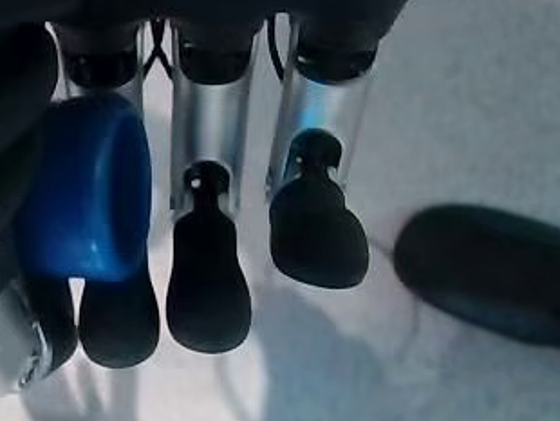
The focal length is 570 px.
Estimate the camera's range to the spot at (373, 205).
0.432 m
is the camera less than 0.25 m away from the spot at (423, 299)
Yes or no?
no
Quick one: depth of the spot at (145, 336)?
0.113 m
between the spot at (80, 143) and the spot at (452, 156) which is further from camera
the spot at (452, 156)
